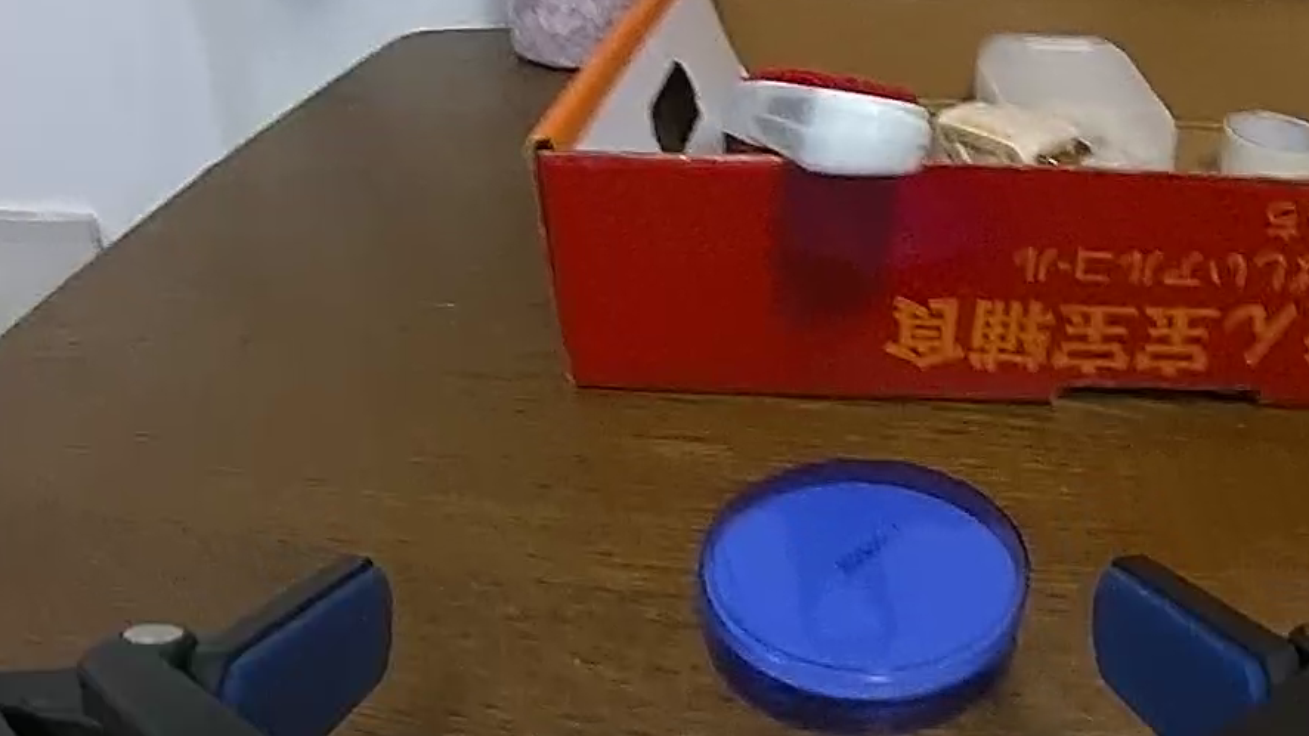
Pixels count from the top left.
The photo shows the round blue lid, relative to the red cardboard box at (1105, 277), on the left.
The vertical direction in the picture that takes the red cardboard box at (1105, 277) to the round blue lid is down.
